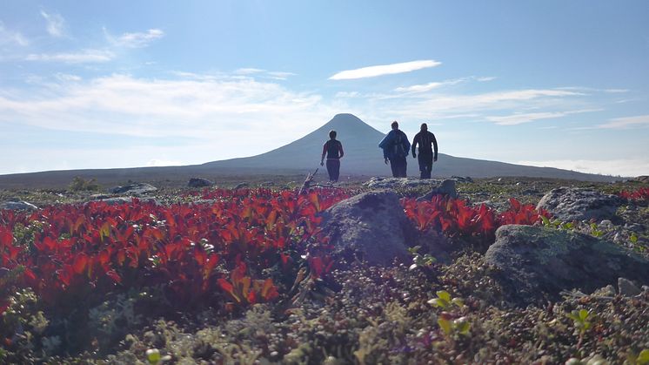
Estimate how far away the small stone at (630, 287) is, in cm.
419.9
